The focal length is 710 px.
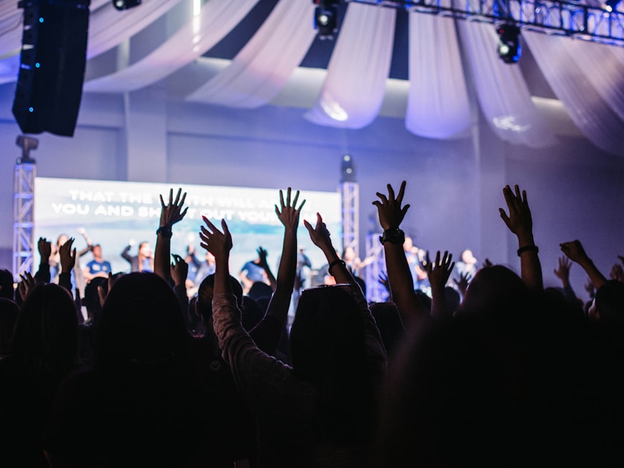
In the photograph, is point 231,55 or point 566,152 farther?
point 566,152

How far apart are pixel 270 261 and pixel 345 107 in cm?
252

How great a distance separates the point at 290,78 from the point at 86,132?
3568 mm

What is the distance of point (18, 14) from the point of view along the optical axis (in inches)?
304

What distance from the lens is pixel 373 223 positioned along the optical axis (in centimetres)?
1202

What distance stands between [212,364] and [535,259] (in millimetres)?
1075

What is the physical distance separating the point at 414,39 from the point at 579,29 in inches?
89.2

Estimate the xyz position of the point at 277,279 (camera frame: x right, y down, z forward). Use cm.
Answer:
(-11, 14, 223)

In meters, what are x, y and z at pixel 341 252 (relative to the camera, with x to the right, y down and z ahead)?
(0.45, 0.29, 10.72)

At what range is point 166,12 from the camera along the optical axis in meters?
10.4

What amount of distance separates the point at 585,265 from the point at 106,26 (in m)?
7.18

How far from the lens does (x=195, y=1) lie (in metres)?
9.91

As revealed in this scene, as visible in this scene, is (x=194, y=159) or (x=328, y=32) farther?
(x=194, y=159)

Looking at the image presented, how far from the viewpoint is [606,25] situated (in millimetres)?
9318

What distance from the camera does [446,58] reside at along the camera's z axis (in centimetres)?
1030

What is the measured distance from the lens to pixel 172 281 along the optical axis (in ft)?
10.9

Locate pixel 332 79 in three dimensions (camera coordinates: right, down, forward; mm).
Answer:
(297, -2219, 10207)

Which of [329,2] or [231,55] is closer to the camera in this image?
[329,2]

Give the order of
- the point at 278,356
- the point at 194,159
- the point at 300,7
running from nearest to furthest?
the point at 278,356 < the point at 300,7 < the point at 194,159

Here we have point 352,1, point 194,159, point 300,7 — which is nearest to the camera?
point 352,1

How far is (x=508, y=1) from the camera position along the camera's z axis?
835 centimetres

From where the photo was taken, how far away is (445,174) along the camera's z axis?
13.1 m

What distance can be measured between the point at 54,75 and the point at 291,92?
249 inches
